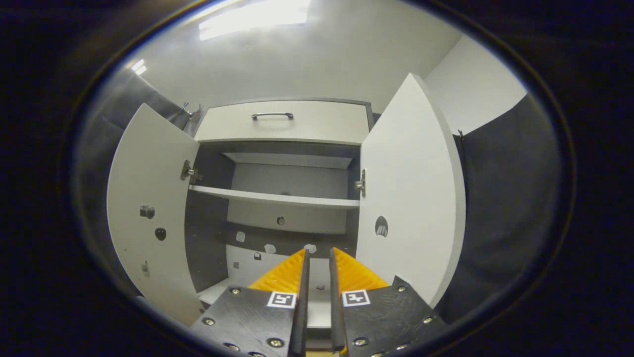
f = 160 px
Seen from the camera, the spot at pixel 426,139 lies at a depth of 5 inches.
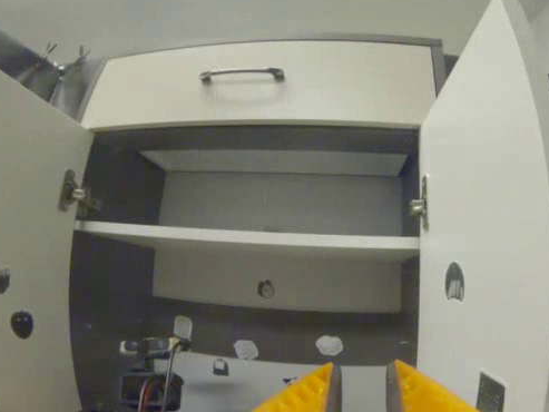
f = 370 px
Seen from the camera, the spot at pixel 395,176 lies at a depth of 25 inches.
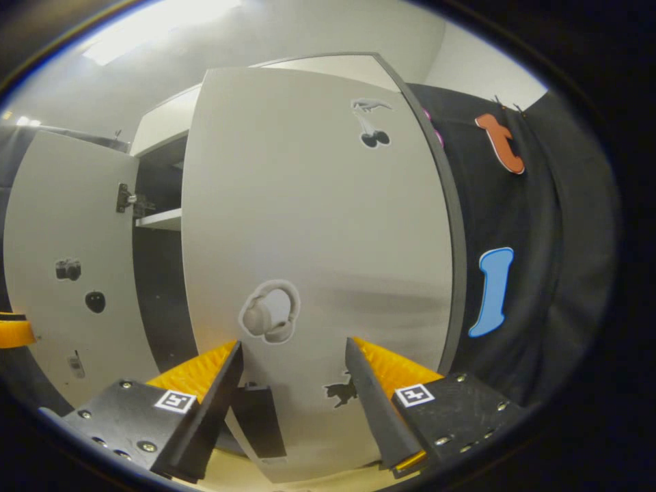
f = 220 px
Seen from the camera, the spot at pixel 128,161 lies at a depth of 10 inches.
